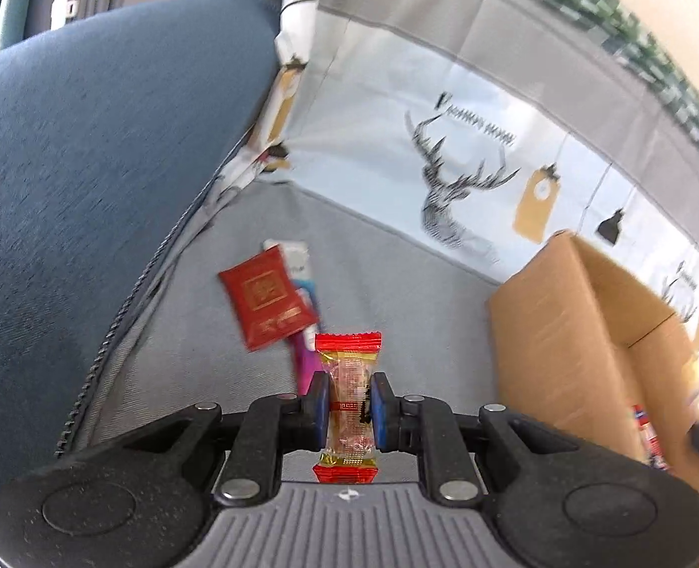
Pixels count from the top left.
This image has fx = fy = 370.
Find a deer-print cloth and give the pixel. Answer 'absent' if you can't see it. (461,182)
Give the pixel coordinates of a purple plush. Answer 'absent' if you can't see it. absent
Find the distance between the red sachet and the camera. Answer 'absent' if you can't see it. The red sachet sits about 11.3 inches away.
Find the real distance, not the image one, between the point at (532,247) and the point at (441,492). About 22.0 inches, straight-line.
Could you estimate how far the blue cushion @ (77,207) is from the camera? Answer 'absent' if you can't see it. It's 5.1 inches away.
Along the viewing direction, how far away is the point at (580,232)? Its depth is about 21.8 inches.
